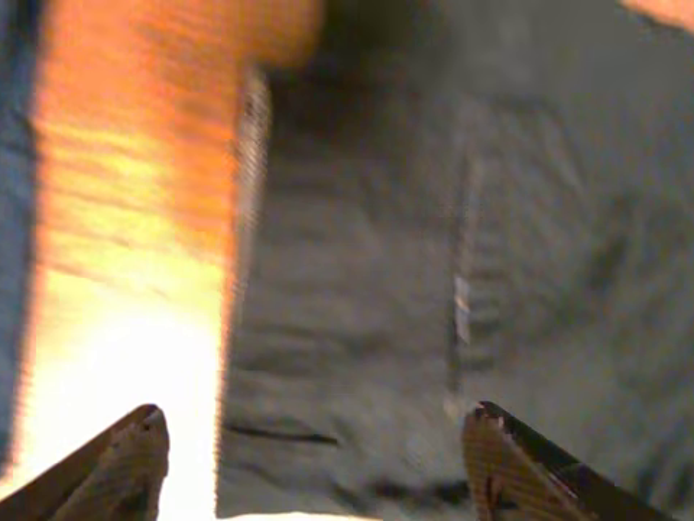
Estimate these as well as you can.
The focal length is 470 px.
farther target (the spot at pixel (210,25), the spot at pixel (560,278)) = the spot at pixel (560,278)
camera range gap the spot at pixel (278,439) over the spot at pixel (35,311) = 3.4 centimeters
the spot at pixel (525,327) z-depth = 25.1 centimeters
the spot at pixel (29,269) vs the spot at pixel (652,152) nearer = the spot at pixel (29,269)
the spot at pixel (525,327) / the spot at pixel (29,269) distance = 23.4 centimeters
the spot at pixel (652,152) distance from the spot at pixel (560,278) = 8.7 centimeters
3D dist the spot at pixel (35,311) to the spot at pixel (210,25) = 14.0 centimeters
